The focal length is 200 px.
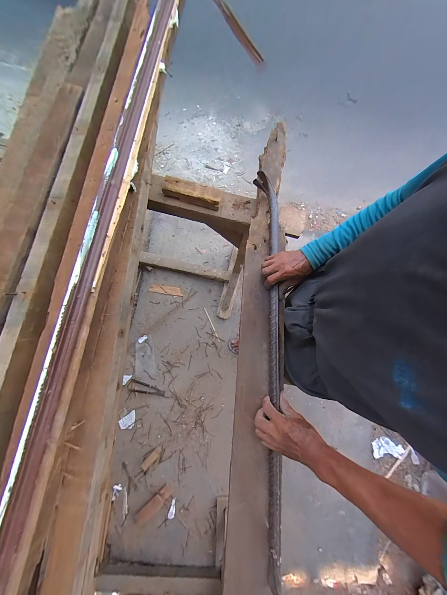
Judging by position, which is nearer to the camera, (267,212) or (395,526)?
(395,526)

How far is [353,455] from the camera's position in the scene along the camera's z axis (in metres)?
1.164

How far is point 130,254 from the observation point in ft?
1.729

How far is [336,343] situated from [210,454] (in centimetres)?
123.6

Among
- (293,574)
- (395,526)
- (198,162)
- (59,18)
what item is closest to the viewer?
(395,526)

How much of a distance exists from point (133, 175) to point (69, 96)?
0.333 meters

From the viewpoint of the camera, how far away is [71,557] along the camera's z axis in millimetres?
388

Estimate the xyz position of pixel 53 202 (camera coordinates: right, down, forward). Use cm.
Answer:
(-39.5, -22.3, 46.6)

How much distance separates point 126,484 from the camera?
1.122 metres

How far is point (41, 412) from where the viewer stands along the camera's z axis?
35.7 centimetres

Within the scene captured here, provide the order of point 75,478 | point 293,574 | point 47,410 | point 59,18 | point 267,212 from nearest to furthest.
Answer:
1. point 47,410
2. point 75,478
3. point 267,212
4. point 59,18
5. point 293,574

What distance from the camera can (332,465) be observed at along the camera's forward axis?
1.137 ft

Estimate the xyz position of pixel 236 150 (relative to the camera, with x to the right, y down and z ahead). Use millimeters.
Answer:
(114, -1338, 1819)

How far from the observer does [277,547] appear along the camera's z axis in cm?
39.8

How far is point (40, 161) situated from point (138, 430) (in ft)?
4.277

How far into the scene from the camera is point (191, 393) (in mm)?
1238

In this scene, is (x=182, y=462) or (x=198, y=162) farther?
(x=198, y=162)

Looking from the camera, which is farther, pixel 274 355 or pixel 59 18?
pixel 59 18

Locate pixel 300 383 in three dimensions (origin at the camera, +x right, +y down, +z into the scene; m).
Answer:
(0.177, 0.199, 0.461)

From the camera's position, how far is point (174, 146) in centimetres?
179.6

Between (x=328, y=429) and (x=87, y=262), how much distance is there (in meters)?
1.455

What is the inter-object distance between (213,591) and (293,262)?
1.614 metres

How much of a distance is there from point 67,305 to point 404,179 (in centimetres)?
262.5
